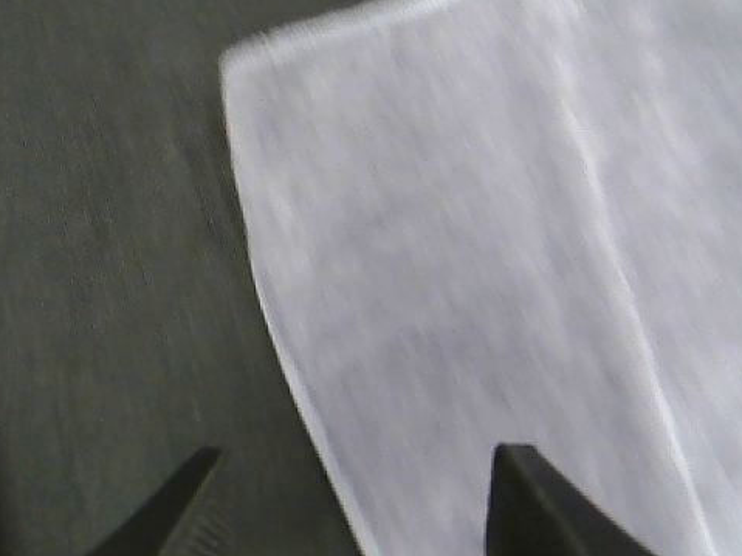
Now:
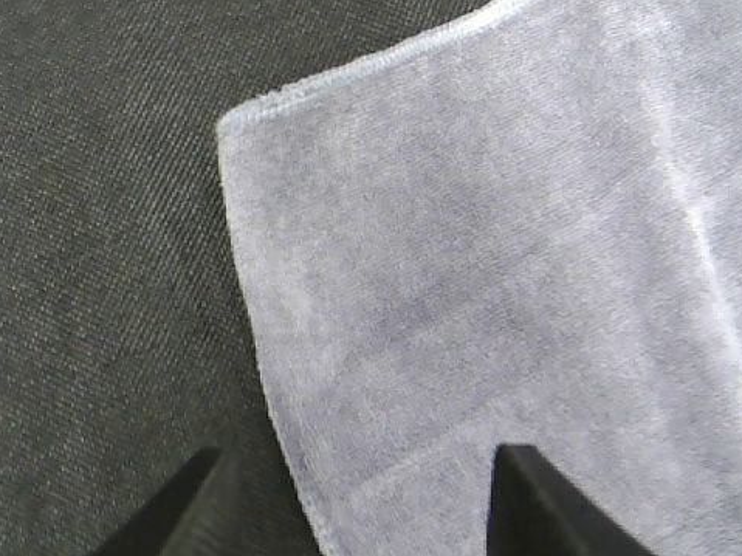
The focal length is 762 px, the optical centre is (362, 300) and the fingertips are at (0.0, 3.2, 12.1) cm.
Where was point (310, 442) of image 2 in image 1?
[292, 326]
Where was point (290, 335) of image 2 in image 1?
[277, 239]
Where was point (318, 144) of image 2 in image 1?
[301, 85]
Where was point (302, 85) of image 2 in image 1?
[287, 33]
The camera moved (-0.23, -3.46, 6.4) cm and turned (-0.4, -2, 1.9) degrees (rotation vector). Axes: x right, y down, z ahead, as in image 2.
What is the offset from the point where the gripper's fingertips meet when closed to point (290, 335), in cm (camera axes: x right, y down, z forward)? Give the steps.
Same point in image 1: (277, 239)
Lens distortion: small
Corrected for the turn = (277, 239) rotated by (0.4, 2, -1.9) degrees = (302, 236)
Shift in y = 236 − 335 = -99 px
Pixels from centre = 236 − 300 = -64 px
Depth = (focal length × move down − pixels from centre × move ahead) ÷ shift = (762 × (-3.46) − (-64) × 6.4) ÷ (-99) = (-2636.52 − (-409.6)) ÷ (-99) = -2226.92 ÷ (-99) = 22.5 cm
Right of the camera = (x − centre x) × depth ÷ focal length = (290 − 362) × 22.5 ÷ 762 = -2.1 cm
Down from the camera = (y − centre y) × depth ÷ focal length = (335 − 300) × 22.5 ÷ 762 = 1.0 cm
From the fingertips = (right, down, depth) − fingertips = (-2.1, 1.0, 22.5) − (0.0, 3.2, 12.1) = (-2.1, -2.2, 10.4) cm
Between the fingers? no
